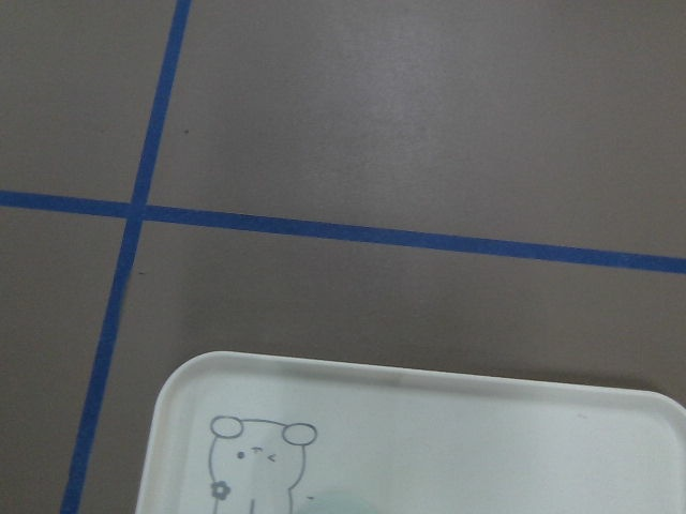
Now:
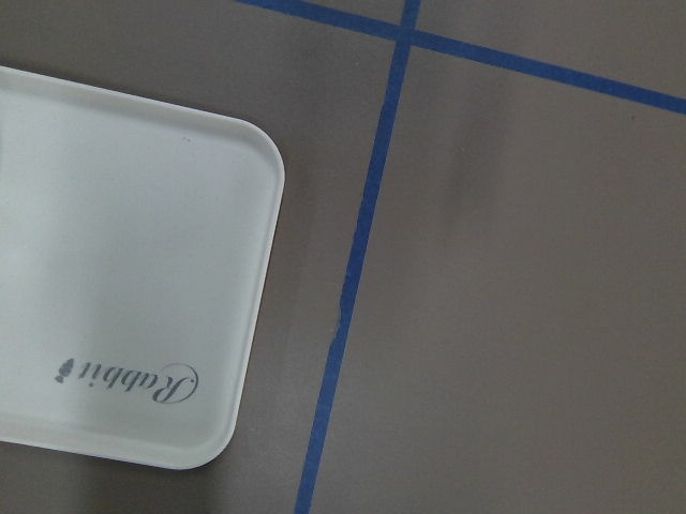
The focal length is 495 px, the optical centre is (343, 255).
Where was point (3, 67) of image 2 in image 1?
[390, 367]
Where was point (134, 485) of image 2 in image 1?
out of view
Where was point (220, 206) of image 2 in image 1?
[635, 490]
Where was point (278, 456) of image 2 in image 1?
out of view
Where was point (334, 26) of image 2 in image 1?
out of view
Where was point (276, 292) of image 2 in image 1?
out of view
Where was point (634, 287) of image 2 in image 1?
out of view
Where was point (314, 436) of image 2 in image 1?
out of view
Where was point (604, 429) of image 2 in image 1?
out of view
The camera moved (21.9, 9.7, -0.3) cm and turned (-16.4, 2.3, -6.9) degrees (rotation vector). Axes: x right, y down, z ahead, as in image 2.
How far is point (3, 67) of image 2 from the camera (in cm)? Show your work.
Same point in image 1: (390, 367)
Lens distortion: small
With the camera's turn undone = (390, 367) rotated by (16.4, -2.3, 6.9) degrees = (364, 227)
Disparity in x = 364 - 3 = 361 px
Pixels from centre = 364 - 343 = 21 px
Depth = (focal length * move right - pixels from centre * move ahead) / disparity = (495 * 21.9 - 21 * (-0.3)) / 361 = (10840.5 - (-6.3)) / 361 = 10846.8 / 361 = 30.0 cm
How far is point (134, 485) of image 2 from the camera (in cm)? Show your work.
Same point in image 1: out of view, so can't triangulate
Depth: about 32.6 cm
